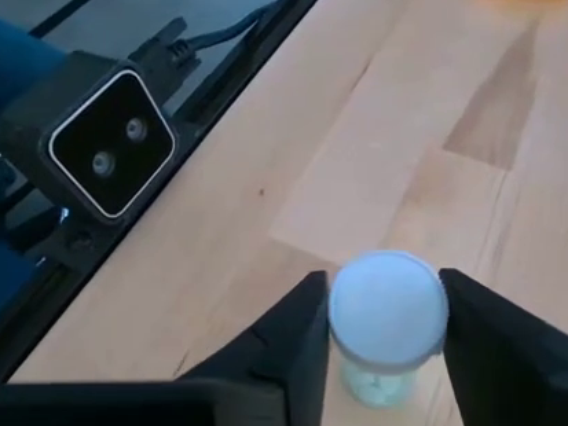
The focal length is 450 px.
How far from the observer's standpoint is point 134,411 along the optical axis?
37 mm

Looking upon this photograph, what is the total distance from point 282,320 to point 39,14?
2.100m

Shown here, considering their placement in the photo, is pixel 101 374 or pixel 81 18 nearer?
pixel 101 374

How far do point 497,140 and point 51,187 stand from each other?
0.575 feet

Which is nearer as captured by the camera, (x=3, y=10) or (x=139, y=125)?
(x=139, y=125)

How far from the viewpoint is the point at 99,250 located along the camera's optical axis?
0.181m

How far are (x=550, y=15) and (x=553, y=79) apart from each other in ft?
0.179

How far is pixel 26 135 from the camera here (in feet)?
0.477

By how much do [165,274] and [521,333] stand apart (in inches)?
5.33

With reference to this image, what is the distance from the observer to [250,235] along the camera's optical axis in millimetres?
179

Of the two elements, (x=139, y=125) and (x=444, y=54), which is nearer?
(x=139, y=125)

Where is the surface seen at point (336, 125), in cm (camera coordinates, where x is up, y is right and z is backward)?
(4.1, 2.5, -20.5)

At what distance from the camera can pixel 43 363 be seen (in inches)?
6.42

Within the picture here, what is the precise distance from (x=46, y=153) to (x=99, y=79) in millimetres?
31

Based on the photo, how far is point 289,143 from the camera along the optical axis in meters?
0.203

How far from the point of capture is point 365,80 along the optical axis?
219 millimetres

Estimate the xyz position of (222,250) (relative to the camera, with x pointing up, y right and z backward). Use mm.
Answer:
(-15, -23, -177)

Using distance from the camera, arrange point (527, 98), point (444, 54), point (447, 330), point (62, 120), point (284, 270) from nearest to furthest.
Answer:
point (447, 330)
point (62, 120)
point (284, 270)
point (527, 98)
point (444, 54)

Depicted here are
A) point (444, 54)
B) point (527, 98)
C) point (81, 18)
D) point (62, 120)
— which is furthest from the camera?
point (81, 18)

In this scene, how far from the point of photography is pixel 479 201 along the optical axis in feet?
0.564

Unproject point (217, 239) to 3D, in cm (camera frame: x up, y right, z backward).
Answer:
(-1.0, -2.5, -18.0)

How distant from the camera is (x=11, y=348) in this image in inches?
6.57

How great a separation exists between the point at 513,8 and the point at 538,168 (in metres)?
0.117
